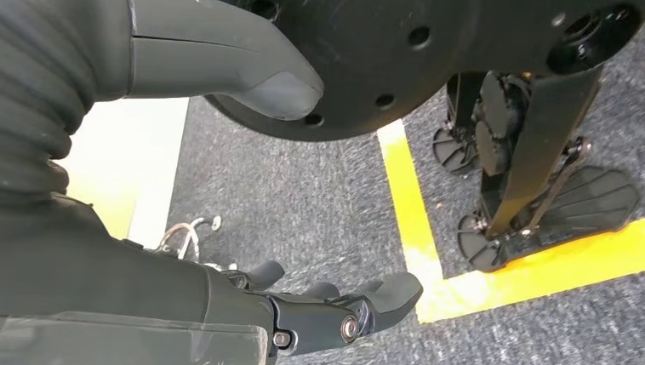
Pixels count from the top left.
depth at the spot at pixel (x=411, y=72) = 6.3 inches.
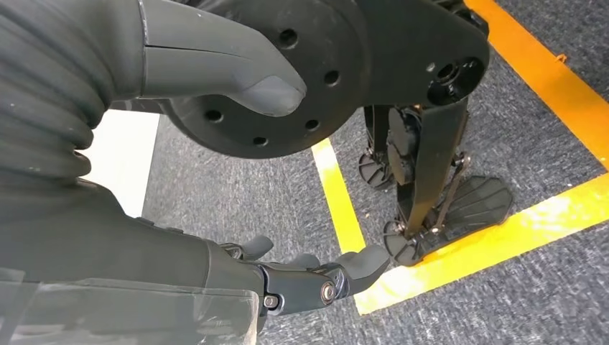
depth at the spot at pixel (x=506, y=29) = 26.7 inches.
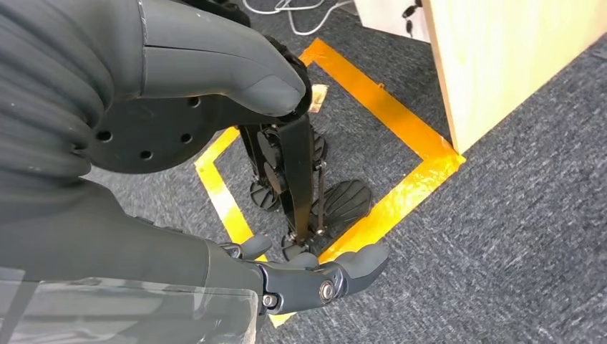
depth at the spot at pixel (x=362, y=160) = 29.0 inches.
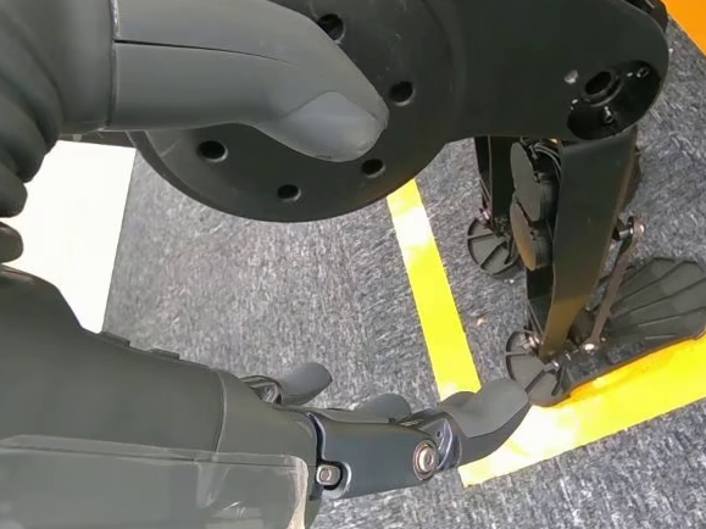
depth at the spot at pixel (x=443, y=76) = 7.1 inches.
